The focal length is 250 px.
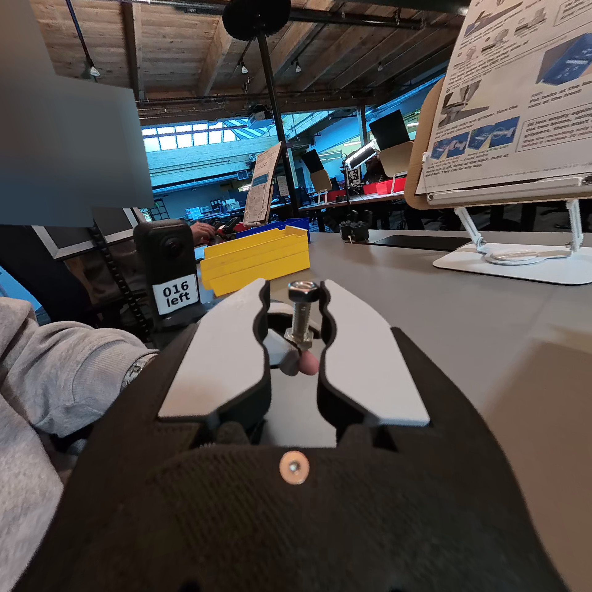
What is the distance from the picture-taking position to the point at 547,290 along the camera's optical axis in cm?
35.2

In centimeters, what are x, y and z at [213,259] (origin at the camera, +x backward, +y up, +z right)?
(-57.2, 8.4, -18.9)

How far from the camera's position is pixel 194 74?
4.59m

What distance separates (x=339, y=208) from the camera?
284.3 centimetres

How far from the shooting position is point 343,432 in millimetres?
74

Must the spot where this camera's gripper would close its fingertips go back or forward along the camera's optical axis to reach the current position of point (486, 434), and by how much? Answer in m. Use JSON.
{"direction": "back", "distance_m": 0.084}

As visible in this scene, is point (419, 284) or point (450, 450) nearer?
point (450, 450)

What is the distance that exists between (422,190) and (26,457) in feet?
2.11

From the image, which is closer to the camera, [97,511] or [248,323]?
[97,511]

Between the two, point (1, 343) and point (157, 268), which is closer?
point (157, 268)

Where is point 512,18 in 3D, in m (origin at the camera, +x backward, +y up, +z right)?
(-0.374, 0.419, 0.326)

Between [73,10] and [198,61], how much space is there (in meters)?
1.81

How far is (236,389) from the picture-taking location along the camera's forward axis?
2.76 inches

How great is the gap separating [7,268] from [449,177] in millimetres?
1256

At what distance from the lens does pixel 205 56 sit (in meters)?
4.21

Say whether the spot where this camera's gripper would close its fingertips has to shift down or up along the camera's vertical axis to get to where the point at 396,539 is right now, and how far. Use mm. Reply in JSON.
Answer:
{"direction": "down", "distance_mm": 48}

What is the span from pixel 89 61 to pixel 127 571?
5.64 m

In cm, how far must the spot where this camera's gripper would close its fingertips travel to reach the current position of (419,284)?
38.5

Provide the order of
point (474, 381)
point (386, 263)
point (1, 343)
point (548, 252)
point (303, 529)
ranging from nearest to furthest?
point (303, 529)
point (474, 381)
point (1, 343)
point (548, 252)
point (386, 263)

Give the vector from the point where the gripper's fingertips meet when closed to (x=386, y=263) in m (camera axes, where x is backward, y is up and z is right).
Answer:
(-0.452, 0.070, 0.219)

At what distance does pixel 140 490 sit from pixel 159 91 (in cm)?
671.4

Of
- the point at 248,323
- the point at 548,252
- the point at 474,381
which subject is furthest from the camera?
the point at 548,252

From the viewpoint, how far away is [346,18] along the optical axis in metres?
3.62

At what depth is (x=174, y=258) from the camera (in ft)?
0.72

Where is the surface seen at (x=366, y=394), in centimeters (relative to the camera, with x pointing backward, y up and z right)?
(-7.0, -2.8, 2.0)

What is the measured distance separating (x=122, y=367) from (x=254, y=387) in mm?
263

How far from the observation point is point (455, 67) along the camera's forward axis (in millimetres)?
435
